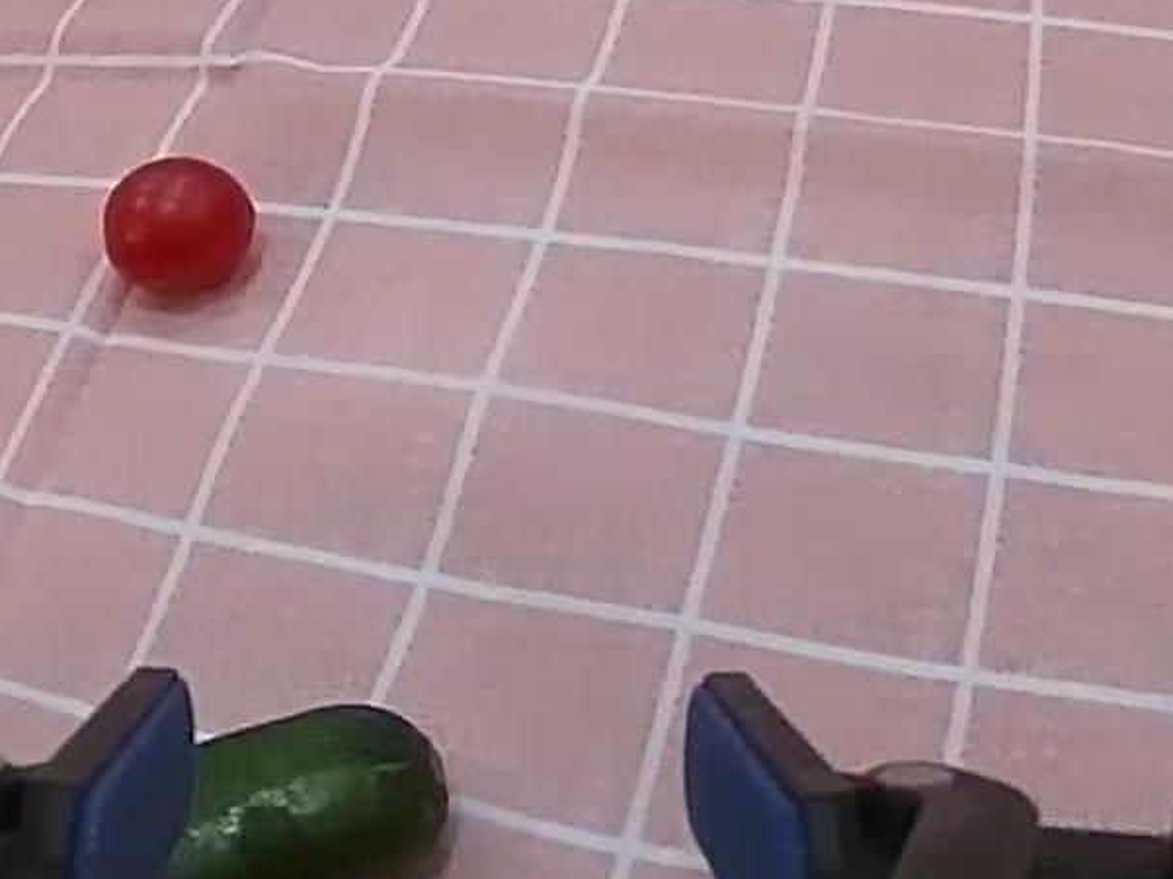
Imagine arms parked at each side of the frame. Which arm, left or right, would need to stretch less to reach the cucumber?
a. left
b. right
a

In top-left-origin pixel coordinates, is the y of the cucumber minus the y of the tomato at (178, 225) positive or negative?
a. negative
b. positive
b

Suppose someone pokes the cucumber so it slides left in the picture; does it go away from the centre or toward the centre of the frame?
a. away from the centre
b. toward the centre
a

